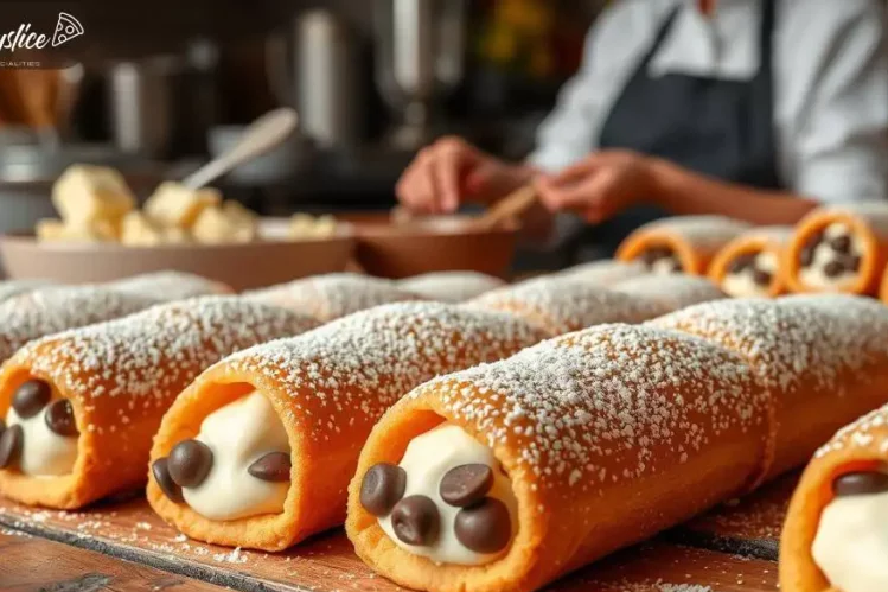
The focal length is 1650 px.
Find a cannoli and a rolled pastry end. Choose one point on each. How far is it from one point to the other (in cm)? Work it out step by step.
Cannoli: pixel (608, 439), depth ~ 33.2 cm
Rolled pastry end: pixel (446, 509), depth ~ 32.9 cm
Difference across the image ~ 3.5 cm
Depth difference = 33.2 - 32.9 = 0.3 cm
Straight-line distance = sqrt(difference across the image**2 + depth difference**2) = sqrt(3.5**2 + 0.3**2) = 3.5 cm
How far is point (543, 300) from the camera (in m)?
0.445
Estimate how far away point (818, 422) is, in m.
0.396
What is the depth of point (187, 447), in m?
0.356
